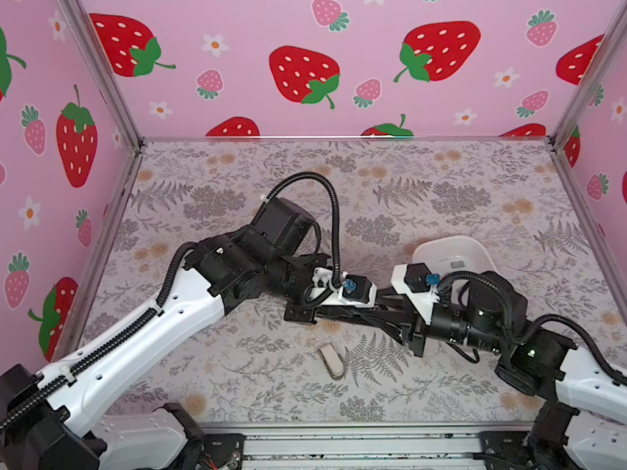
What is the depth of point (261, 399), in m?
0.816
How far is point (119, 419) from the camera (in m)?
0.546
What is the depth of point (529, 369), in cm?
57.0
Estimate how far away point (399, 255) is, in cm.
101.0
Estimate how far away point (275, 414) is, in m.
0.803
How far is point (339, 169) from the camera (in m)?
1.177
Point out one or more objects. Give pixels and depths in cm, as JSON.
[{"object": "beige eraser block", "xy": [329, 354], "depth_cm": 84.3}]
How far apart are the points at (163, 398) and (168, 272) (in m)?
0.463
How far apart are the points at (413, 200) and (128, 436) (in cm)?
78.3
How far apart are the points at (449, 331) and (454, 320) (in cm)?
1.7
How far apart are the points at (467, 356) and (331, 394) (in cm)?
27.7
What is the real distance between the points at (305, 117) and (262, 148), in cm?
14.5
